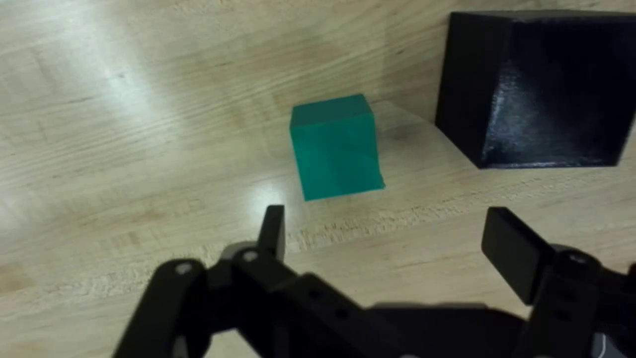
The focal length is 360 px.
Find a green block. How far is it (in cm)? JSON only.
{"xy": [332, 127], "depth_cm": 18.6}
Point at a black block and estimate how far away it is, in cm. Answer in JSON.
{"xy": [537, 102], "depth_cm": 15.6}
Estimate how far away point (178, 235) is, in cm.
27.1
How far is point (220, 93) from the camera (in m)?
0.224
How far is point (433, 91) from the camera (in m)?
0.225
